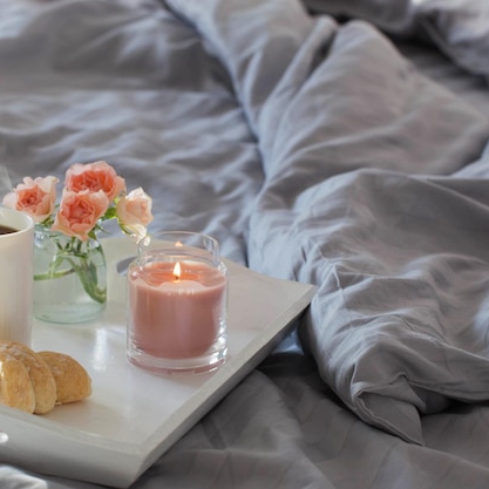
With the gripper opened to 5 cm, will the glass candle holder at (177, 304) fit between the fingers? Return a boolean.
false

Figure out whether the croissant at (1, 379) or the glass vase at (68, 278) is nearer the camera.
the croissant

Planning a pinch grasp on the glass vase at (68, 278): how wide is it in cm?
approximately 5.8 cm

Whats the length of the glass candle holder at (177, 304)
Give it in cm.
approximately 10.2 cm

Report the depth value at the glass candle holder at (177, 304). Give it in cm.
approximately 112.0 cm

